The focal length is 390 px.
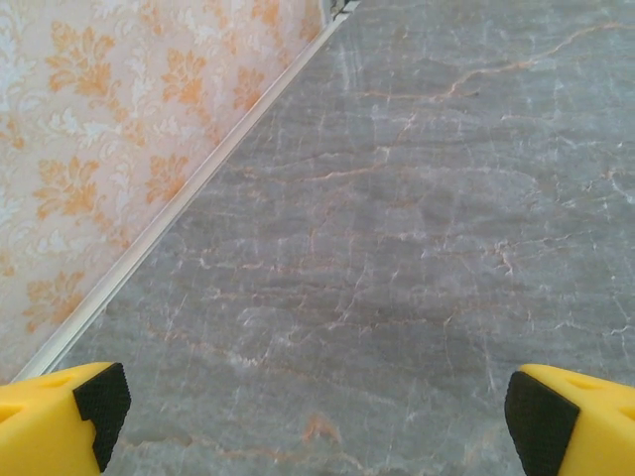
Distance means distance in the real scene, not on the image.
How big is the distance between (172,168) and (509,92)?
11.81 inches

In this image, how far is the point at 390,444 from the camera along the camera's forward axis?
7.25 inches

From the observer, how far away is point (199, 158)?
398mm

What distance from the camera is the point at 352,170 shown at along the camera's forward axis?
0.292m

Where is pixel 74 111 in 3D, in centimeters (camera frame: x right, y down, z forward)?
(-17.4, -9.3, 28.3)

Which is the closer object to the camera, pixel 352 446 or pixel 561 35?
pixel 352 446

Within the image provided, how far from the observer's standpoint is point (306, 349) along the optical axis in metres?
0.220

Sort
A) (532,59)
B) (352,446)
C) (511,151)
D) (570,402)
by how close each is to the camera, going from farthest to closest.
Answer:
(532,59)
(511,151)
(352,446)
(570,402)

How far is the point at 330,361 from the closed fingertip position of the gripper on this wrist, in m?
0.125

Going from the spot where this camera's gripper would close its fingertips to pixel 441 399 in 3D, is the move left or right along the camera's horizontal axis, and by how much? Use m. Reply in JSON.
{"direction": "right", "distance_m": 0.062}

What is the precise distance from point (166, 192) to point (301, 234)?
0.575 feet

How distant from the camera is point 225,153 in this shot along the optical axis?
13.23 inches

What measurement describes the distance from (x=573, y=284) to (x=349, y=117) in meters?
0.206

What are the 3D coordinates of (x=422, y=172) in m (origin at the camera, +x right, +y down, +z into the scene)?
(0.078, -0.047, 0.276)

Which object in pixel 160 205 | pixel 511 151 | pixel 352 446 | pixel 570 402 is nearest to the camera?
pixel 570 402

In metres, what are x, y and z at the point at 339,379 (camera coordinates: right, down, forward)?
(0.014, 0.075, 0.207)

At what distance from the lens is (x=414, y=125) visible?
306 millimetres

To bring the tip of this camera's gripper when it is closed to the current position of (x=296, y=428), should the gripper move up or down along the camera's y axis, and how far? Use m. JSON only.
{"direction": "down", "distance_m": 0.062}

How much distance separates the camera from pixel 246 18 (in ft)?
1.307

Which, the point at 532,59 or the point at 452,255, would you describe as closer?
the point at 452,255

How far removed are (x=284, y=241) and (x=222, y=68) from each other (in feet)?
0.736

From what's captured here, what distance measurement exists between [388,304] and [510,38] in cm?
27.8

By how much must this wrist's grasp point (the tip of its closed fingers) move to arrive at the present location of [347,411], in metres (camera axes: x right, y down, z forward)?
(0.017, 0.053, 0.104)

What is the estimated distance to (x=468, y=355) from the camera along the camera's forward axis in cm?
20.0

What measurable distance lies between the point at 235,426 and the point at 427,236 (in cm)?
15.6

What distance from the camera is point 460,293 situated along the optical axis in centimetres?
22.0
